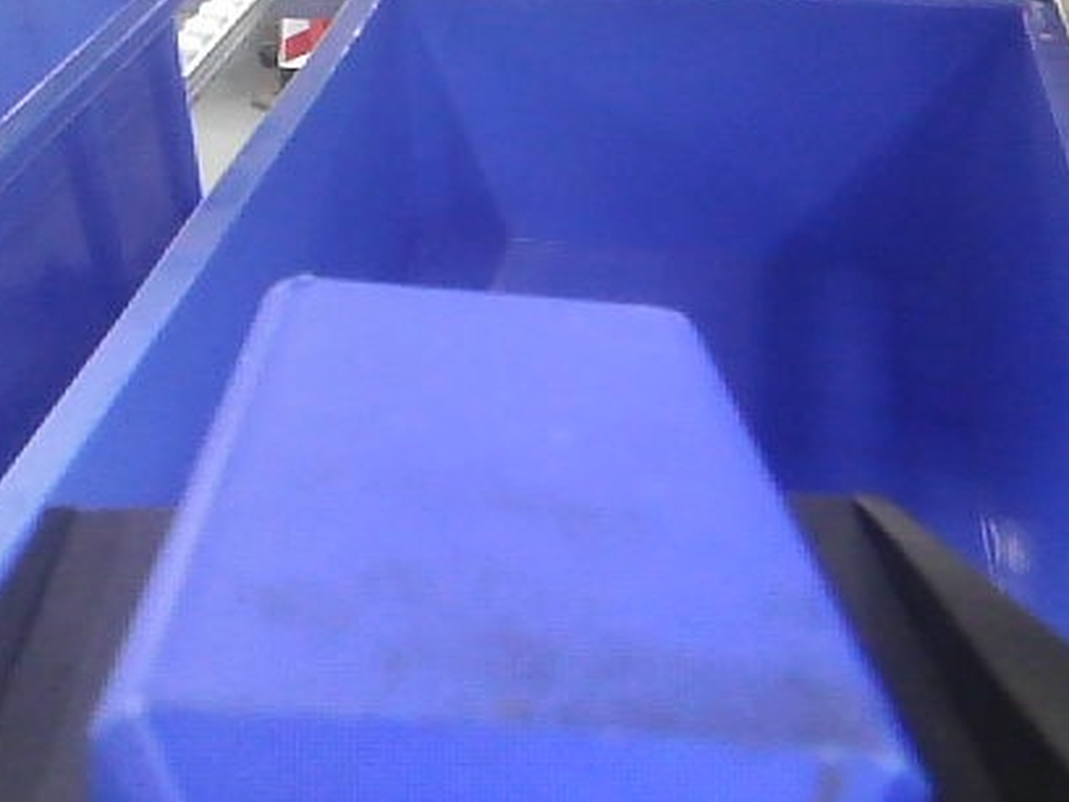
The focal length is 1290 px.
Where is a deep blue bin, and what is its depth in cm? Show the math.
Position in the image: (491, 635)
Endpoints: (145, 593), (826, 593)
Apparent span = 826 - 145 = 681 px
True span ≈ 3.9 cm
Depth = focal length × true span / apparent span = 1290 × 3.9 / 681 = 7.4 cm
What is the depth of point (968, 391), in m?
0.644
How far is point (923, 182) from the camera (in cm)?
69.6
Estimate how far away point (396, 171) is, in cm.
72.4
